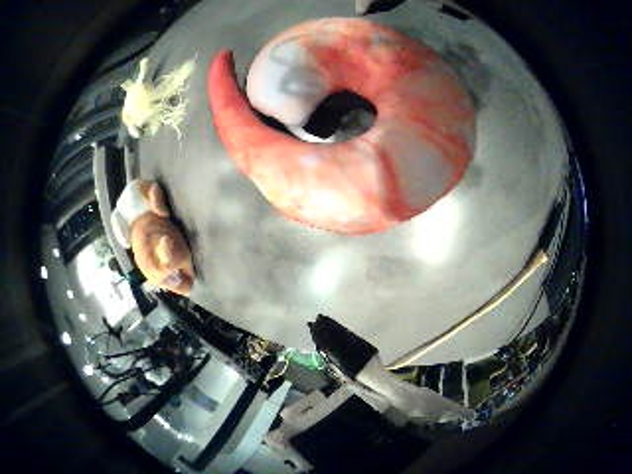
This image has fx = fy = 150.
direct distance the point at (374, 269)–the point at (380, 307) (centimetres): 5
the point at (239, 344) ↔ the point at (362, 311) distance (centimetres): 38
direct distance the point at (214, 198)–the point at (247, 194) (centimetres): 5
